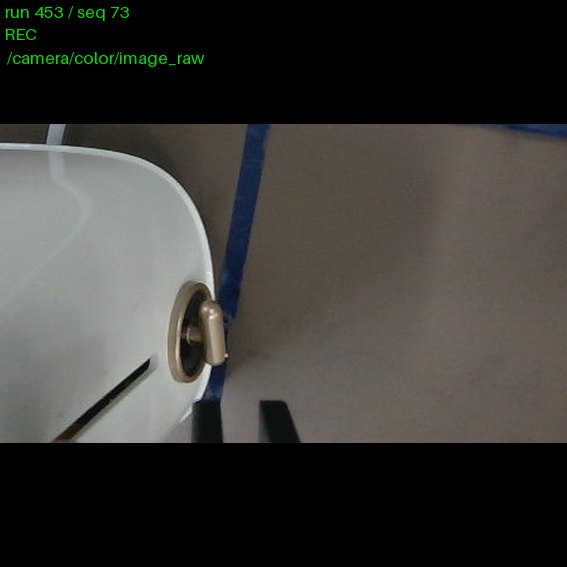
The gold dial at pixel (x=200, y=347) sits 2.7 in from the gripper's fingertips.
